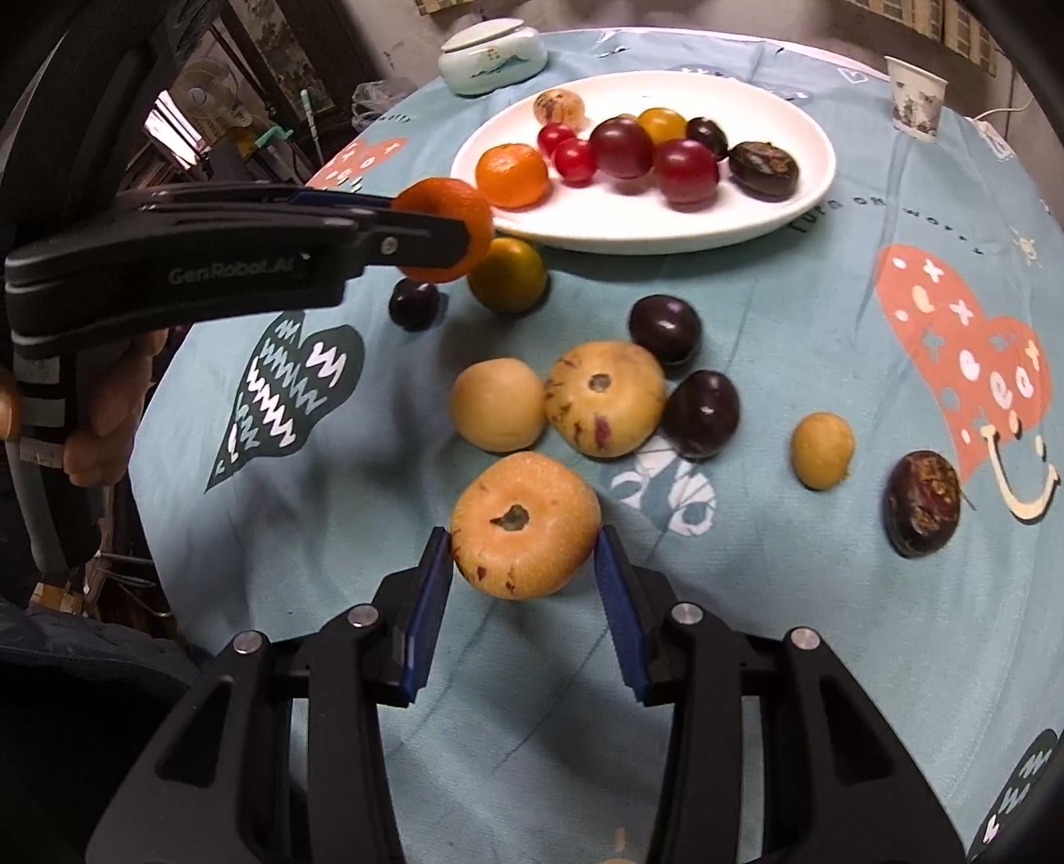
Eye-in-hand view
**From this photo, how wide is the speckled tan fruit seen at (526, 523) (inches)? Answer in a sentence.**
In reality, the speckled tan fruit seen at (526, 523) is 1.6 in wide.

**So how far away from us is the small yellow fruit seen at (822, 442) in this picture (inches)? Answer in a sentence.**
The range from the camera to the small yellow fruit seen at (822, 442) is 4.6 in.

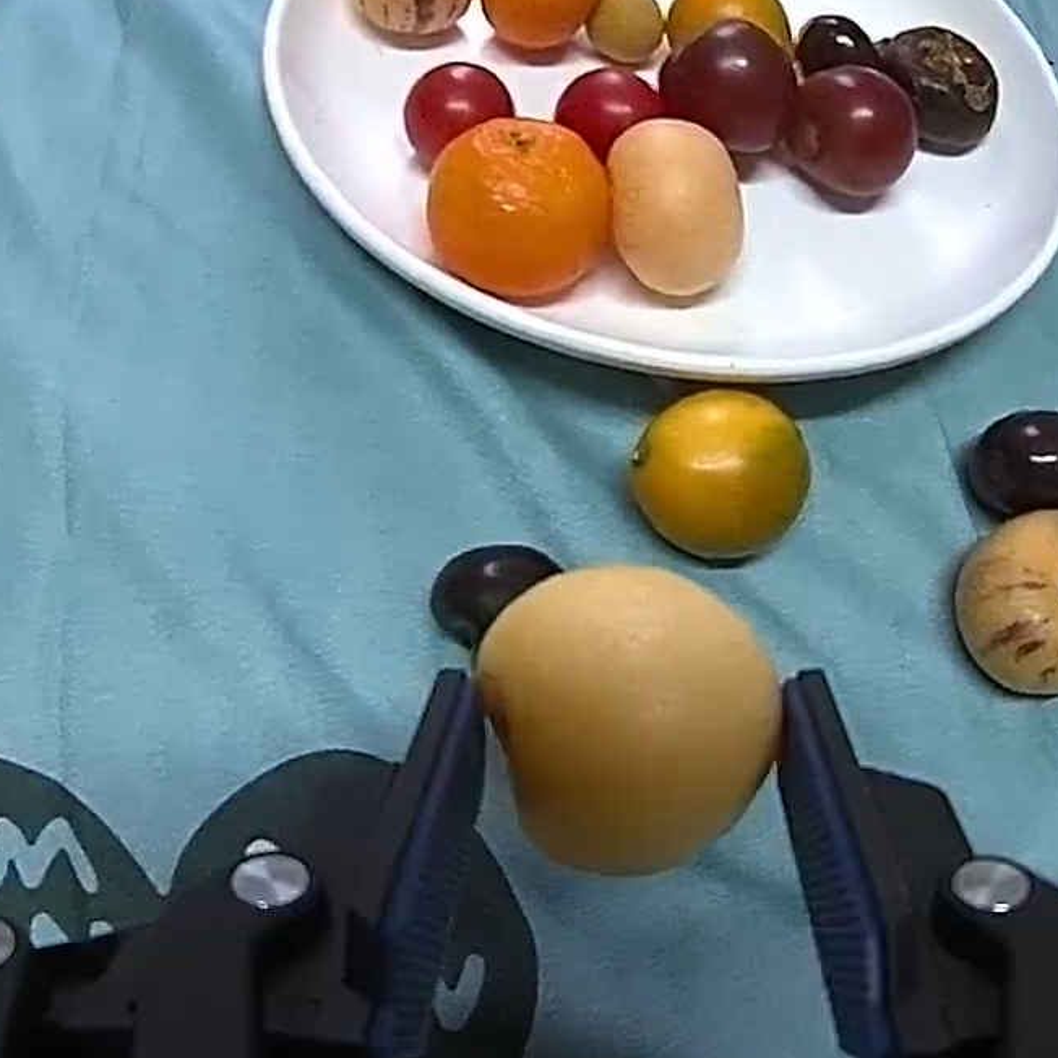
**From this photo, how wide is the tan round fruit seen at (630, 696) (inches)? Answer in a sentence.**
In reality, the tan round fruit seen at (630, 696) is 1.3 in wide.

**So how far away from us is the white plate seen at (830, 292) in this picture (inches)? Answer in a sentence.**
The range from the camera to the white plate seen at (830, 292) is 10.8 in.

